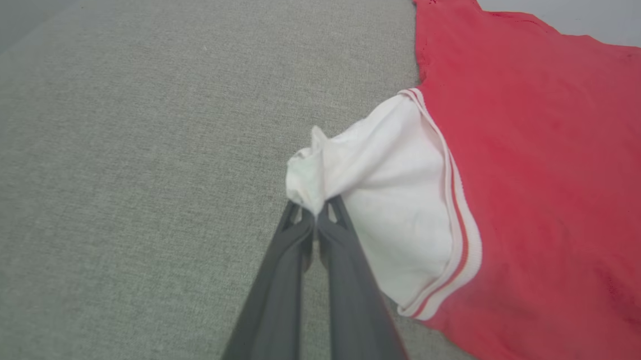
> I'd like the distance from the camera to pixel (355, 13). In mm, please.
about 332 mm
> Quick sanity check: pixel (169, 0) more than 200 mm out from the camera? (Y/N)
Y
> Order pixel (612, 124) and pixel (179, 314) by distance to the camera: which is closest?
pixel (179, 314)
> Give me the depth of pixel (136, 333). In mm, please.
about 132 mm
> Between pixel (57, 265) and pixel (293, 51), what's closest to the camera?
pixel (57, 265)
